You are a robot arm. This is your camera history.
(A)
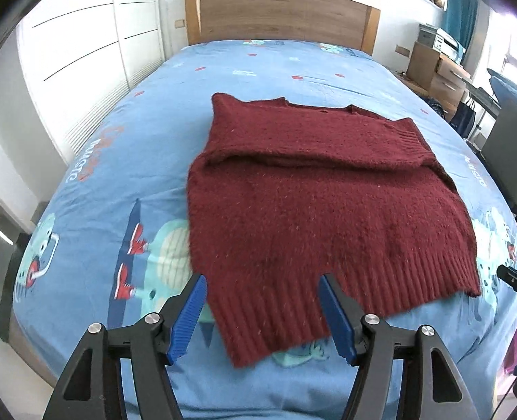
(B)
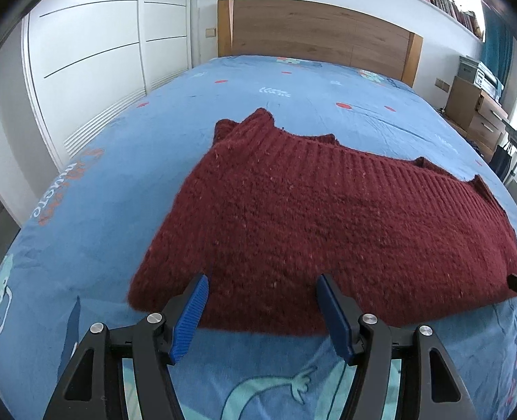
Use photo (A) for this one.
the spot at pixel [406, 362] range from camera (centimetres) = 4.8
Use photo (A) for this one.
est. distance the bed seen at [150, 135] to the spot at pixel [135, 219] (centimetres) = 19.6
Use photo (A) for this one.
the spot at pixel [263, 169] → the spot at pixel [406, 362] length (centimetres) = 23.9
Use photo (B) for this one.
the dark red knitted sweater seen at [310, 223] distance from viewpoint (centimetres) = 14.4
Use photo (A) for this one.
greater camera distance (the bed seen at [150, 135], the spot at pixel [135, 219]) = bed seen at [150, 135]
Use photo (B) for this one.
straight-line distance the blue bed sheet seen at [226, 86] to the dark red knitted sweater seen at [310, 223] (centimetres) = 51.5
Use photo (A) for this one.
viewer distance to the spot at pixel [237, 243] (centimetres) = 19.7
